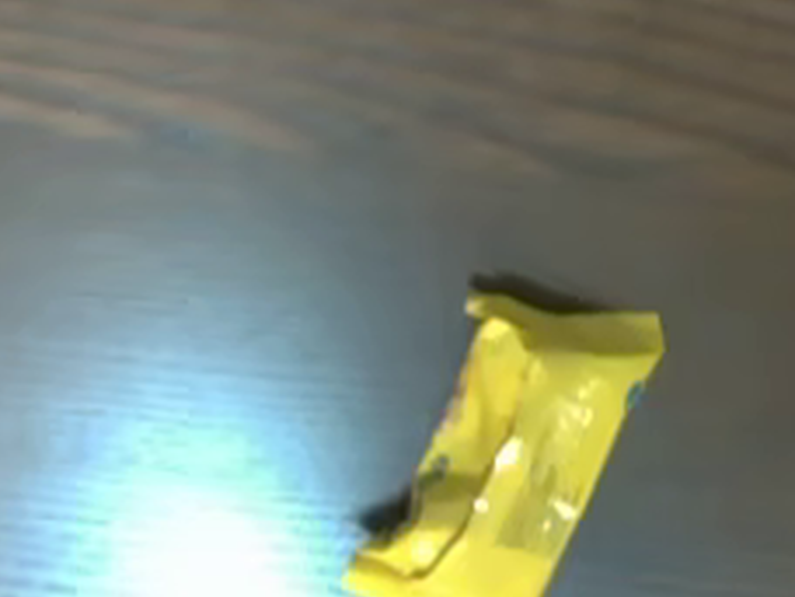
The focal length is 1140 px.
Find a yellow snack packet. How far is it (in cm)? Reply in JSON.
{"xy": [455, 570], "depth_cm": 35.3}
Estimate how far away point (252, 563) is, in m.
0.38
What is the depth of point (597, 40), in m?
0.36
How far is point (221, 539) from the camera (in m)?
0.38
